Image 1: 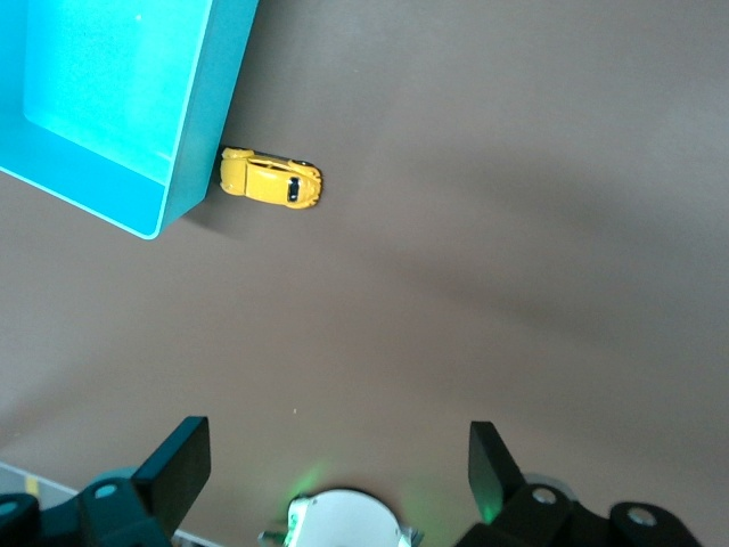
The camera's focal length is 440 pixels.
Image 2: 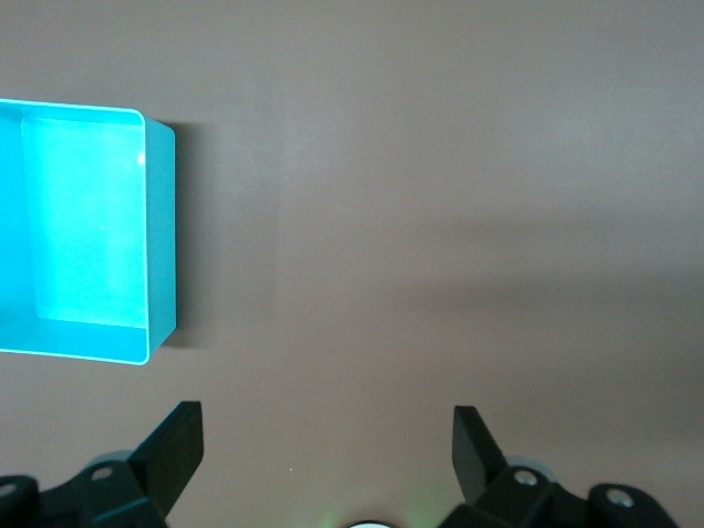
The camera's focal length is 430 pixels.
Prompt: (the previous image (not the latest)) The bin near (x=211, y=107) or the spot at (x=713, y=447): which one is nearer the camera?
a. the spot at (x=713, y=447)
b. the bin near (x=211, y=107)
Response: b

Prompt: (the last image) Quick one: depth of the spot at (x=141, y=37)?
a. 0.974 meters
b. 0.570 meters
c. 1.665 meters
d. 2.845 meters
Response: b

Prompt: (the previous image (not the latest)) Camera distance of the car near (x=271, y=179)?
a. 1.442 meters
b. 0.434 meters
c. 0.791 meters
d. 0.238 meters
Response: b

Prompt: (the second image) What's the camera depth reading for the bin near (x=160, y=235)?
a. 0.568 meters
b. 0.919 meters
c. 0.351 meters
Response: a

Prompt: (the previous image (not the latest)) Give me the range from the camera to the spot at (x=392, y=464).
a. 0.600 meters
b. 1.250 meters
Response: a

